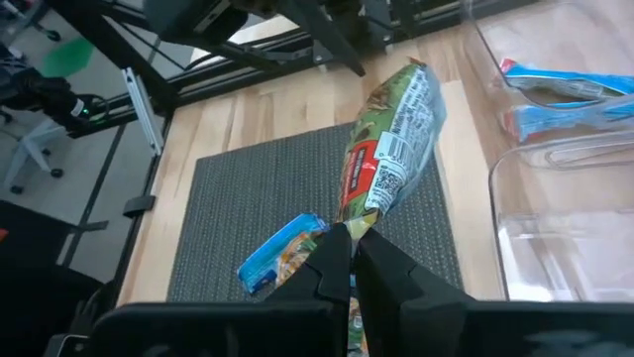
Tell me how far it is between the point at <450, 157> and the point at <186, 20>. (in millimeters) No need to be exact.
Somewhere around 307mm.

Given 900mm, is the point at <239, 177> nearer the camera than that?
yes

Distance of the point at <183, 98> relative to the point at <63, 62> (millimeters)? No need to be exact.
3576mm or so.

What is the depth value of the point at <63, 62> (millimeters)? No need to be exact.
I'd estimate 3171mm.

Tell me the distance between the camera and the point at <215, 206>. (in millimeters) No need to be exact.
It's roughly 461mm from the lens.

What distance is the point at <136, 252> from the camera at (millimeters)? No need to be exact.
472mm from the camera.

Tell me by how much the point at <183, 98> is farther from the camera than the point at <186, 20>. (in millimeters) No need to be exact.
Something like 434mm.

